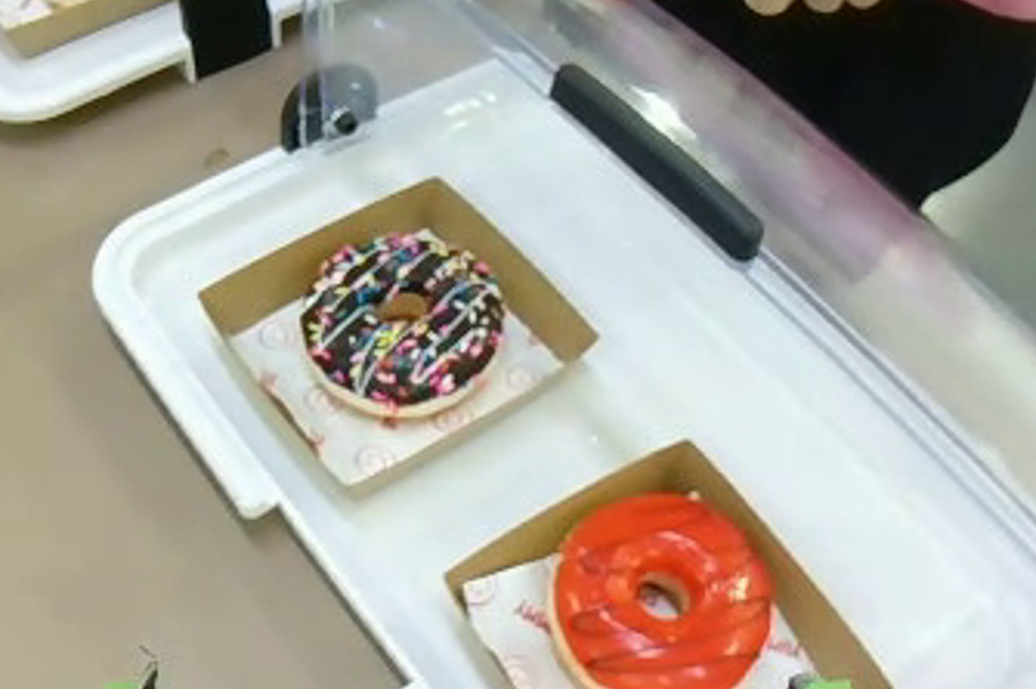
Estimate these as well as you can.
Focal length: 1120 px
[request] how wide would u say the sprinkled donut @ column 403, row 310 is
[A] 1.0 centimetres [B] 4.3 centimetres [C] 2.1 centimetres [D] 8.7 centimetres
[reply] [D]
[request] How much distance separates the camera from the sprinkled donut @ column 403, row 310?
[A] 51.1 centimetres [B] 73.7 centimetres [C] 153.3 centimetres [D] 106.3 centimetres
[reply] [A]
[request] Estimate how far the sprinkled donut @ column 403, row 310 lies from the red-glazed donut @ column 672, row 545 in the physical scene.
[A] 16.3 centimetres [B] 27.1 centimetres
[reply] [A]
